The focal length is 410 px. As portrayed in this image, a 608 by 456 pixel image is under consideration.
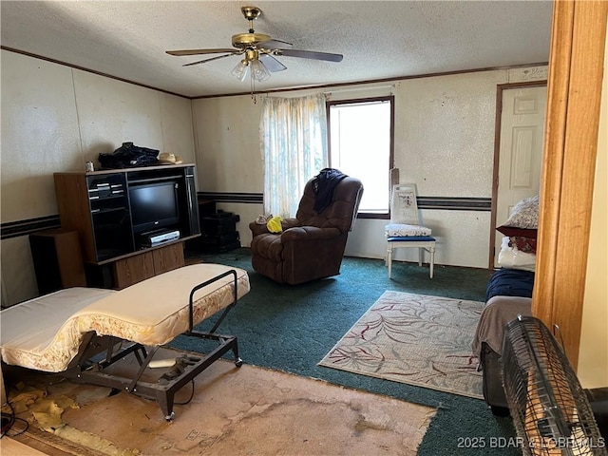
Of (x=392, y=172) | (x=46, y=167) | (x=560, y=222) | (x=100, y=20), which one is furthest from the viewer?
(x=392, y=172)

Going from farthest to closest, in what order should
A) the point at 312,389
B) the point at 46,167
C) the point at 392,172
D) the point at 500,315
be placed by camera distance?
the point at 392,172 → the point at 46,167 → the point at 312,389 → the point at 500,315

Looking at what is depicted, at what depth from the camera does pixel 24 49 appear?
3.61m

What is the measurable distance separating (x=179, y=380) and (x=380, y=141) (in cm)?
375

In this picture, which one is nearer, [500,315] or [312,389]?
[500,315]

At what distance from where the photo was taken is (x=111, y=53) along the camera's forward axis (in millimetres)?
3770

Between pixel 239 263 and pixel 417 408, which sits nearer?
pixel 417 408

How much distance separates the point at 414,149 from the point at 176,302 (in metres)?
3.56

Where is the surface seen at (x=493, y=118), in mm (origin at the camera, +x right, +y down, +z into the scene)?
(2013, -1166, 4355)

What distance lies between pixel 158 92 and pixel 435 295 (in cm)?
419

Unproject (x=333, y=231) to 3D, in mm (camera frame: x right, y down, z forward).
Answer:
(308, 34, 4223)

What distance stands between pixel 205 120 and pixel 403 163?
2923 mm

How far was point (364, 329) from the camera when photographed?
3154 millimetres

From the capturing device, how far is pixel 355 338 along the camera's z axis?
9.83ft

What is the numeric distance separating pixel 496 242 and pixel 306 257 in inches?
84.8

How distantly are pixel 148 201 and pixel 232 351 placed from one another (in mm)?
2488

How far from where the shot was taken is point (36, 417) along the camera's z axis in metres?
2.17

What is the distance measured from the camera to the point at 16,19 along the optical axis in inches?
116

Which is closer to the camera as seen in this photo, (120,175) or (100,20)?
(100,20)

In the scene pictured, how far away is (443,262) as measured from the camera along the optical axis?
4844 millimetres

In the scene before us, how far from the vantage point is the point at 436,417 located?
208 cm

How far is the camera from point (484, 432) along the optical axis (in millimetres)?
1955

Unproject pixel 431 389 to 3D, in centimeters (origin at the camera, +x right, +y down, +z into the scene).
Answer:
(73, 92, 233)
